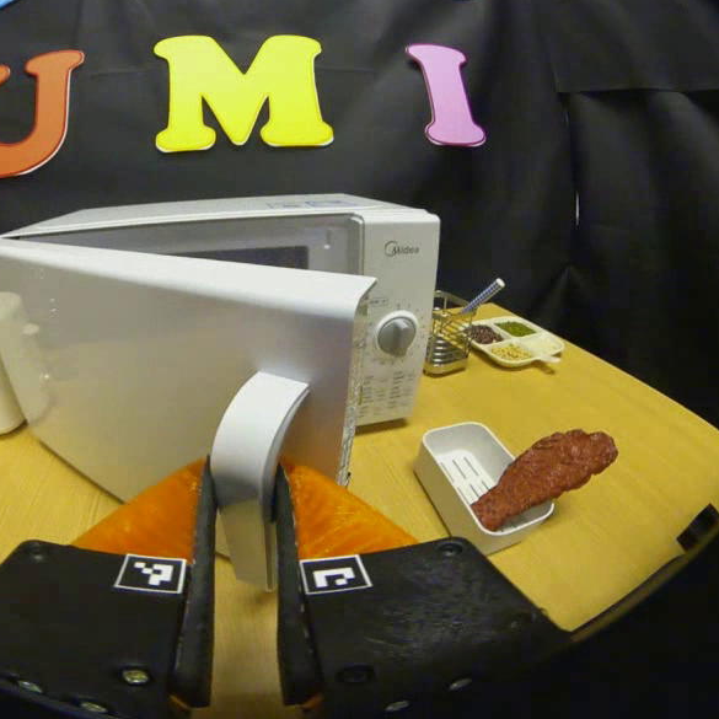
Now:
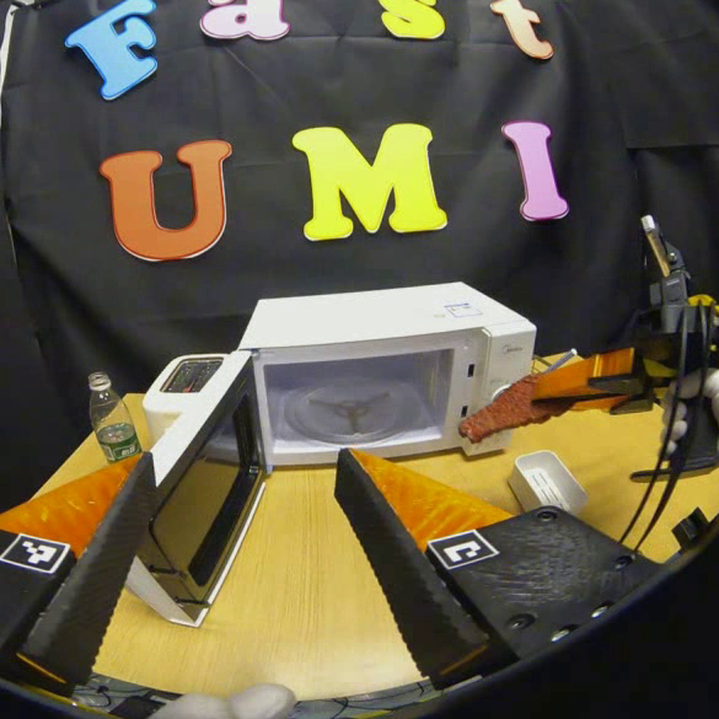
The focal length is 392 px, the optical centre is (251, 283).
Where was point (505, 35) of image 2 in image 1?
out of view
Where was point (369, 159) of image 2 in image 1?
[242, 67]
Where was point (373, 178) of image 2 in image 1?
[244, 87]
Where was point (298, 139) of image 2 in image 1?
[160, 46]
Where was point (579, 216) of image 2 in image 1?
[499, 155]
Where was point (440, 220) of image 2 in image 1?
[324, 135]
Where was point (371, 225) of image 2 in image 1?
[238, 137]
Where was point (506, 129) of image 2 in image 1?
[412, 50]
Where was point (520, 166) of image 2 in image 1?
[426, 88]
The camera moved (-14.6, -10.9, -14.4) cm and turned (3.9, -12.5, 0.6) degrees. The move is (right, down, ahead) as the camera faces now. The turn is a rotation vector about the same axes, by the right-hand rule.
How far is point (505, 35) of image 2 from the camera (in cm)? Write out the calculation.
In image 1: out of view, so can't triangulate
Depth by eye ≈ 70.5 cm
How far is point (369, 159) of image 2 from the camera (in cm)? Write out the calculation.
In image 1: (242, 67)
Lens distortion: too large to triangulate
Depth by eye ≈ 83.0 cm
